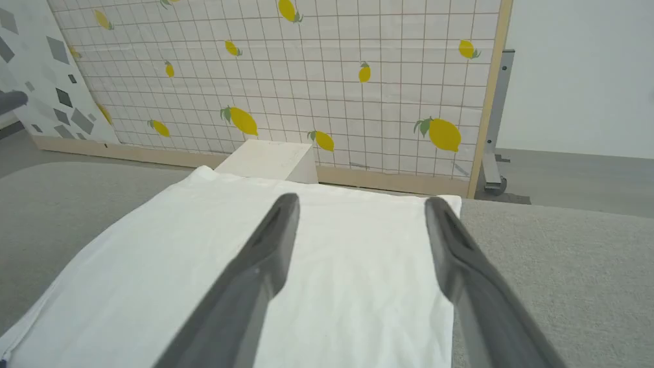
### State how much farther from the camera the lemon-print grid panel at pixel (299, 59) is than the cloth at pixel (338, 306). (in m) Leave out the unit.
0.567

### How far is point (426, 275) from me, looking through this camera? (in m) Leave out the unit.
0.265

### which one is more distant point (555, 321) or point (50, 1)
point (50, 1)

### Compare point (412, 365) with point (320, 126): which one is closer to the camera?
point (412, 365)

